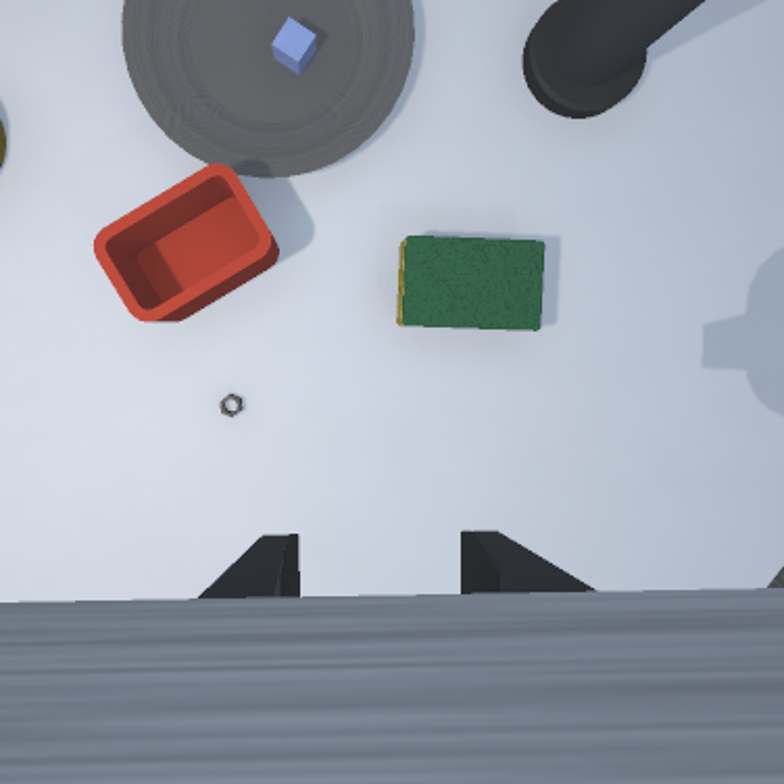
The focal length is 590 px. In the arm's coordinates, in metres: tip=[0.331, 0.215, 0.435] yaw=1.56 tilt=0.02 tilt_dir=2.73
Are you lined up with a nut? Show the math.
Nut: pixel (226, 399)
Where the gripper would land: (338, 387)
Error right in the picture ≈ -0.088 m
Error up in the picture ≈ -0.007 m
Picture right, in the arm's axes = (cos(yaw), sin(yaw)) = (cos(1.56), sin(1.56)) = (0.011, 1.000)
Picture up, in the arm's axes = (-sin(yaw), cos(yaw)) = (-1.000, 0.011)
Move = error right * picture right + error up * picture up = -0.088 * (0.011, 1.000) + (-0.007) * (-1.000, 0.011) = (0.006, -0.088) m
Goal = tip + move = (0.331, 0.215) + (0.006, -0.088) = (0.337, 0.127) m
Length of the move = sqrt(0.006^2 + (-0.088)^2) = 0.088 m
Lined up (within 0.02 m)? 0.088 >= 0.02, so no
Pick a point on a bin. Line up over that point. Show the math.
Bin: pixel (186, 247)
Where the gripper would land: (338, 387)
Error right in the picture ≈ -0.117 m
Error up in the picture ≈ 0.114 m
Picture right, in the arm's axes = (cos(yaw), sin(yaw)) = (cos(1.56), sin(1.56)) = (0.011, 1.000)
Picture up, in the arm's axes = (-sin(yaw), cos(yaw)) = (-1.000, 0.011)
Move = error right * picture right + error up * picture up = -0.117 * (0.011, 1.000) + 0.114 * (-1.000, 0.011) = (-0.115, -0.116) m
Goal = tip + move = (0.331, 0.215) + (-0.115, -0.116) = (0.216, 0.099) m
Length of the move = sqrt((-0.115)^2 + (-0.116)^2) = 0.163 m
Lined up already (within 0.02 m)? 0.163 >= 0.02, so no
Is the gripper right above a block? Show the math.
Block: pixel (295, 46)
Where the gripper would land: (338, 387)
Error right in the picture ≈ -0.029 m
Error up in the picture ≈ 0.256 m
Picture right, in the arm's axes = (cos(yaw), sin(yaw)) = (cos(1.56), sin(1.56)) = (0.011, 1.000)
Picture up, in the arm's axes = (-sin(yaw), cos(yaw)) = (-1.000, 0.011)
Move = error right * picture right + error up * picture up = -0.029 * (0.011, 1.000) + 0.256 * (-1.000, 0.011) = (-0.256, -0.026) m
Goal = tip + move = (0.331, 0.215) + (-0.256, -0.026) = (0.075, 0.189) m
Length of the move = sqrt((-0.256)^2 + (-0.026)^2) = 0.257 m
Lined up (within 0.02 m)? 0.257 >= 0.02, so no
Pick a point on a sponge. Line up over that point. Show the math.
Sponge: pixel (470, 282)
Where the gripper would land: (338, 387)
Error right in the picture ≈ 0.097 m
Error up in the picture ≈ 0.080 m
Picture right, in the arm's axes = (cos(yaw), sin(yaw)) = (cos(1.56), sin(1.56)) = (0.011, 1.000)
Picture up, in the arm's axes = (-sin(yaw), cos(yaw)) = (-1.000, 0.011)
Move = error right * picture right + error up * picture up = 0.097 * (0.011, 1.000) + 0.080 * (-1.000, 0.011) = (-0.079, 0.098) m
Goal = tip + move = (0.331, 0.215) + (-0.079, 0.098) = (0.252, 0.313) m
Length of the move = sqrt((-0.079)^2 + 0.098^2) = 0.126 m
Lined up already (within 0.02 m)? 0.126 >= 0.02, so no
